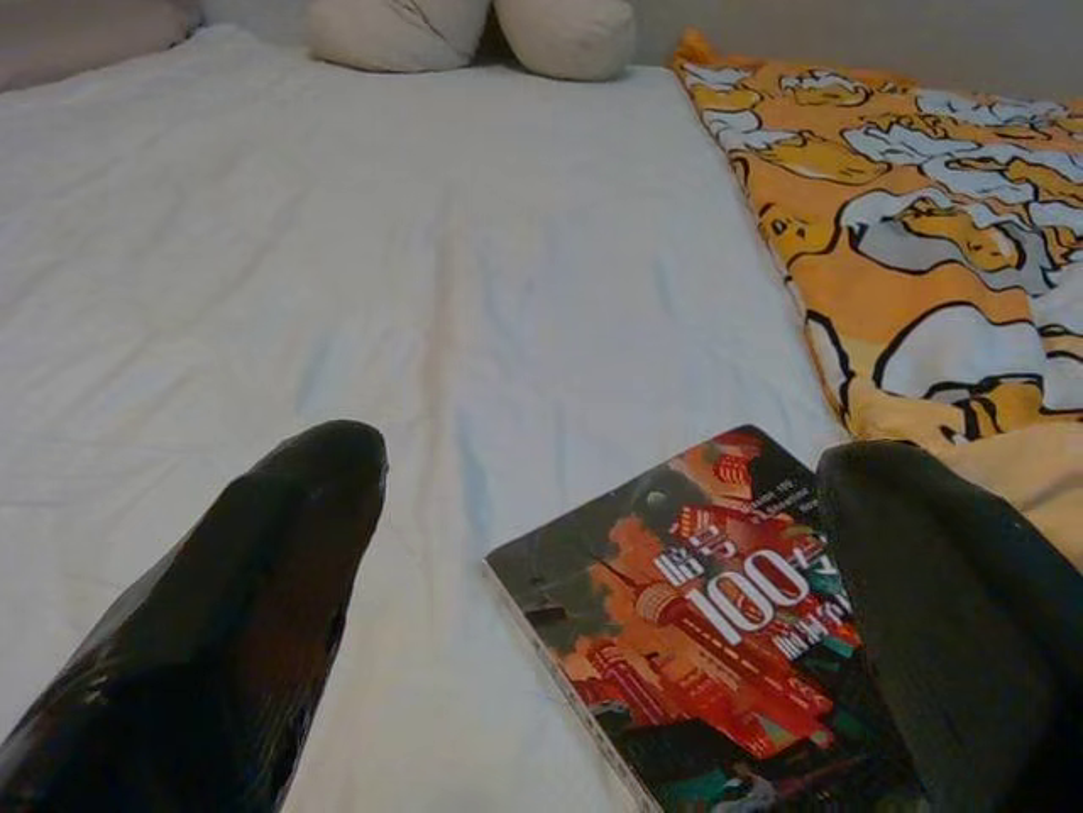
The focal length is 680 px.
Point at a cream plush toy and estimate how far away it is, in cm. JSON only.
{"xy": [581, 41], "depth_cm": 90.4}
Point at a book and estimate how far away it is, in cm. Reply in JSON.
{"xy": [682, 602], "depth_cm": 25.3}
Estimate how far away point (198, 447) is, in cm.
30.9
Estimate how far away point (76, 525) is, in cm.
26.8
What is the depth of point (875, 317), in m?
0.420
